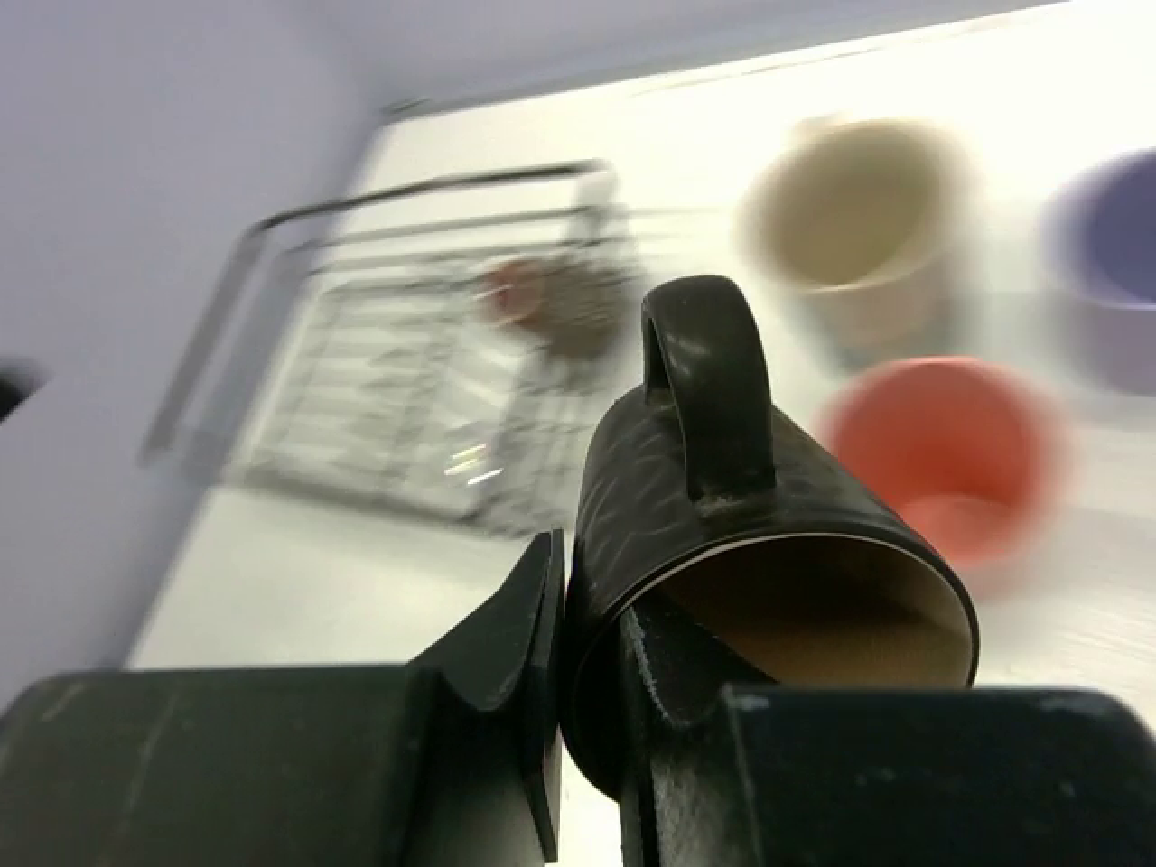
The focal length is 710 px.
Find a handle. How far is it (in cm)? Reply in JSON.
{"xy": [705, 374], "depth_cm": 10.7}
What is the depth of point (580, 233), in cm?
60.5
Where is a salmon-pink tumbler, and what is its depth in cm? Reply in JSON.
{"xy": [945, 434], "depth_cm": 31.6}
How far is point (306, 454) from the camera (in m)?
0.694
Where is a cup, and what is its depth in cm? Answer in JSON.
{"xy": [849, 221], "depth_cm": 35.2}
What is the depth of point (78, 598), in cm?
69.6
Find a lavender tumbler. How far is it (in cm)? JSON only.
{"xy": [1126, 320], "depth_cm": 30.0}
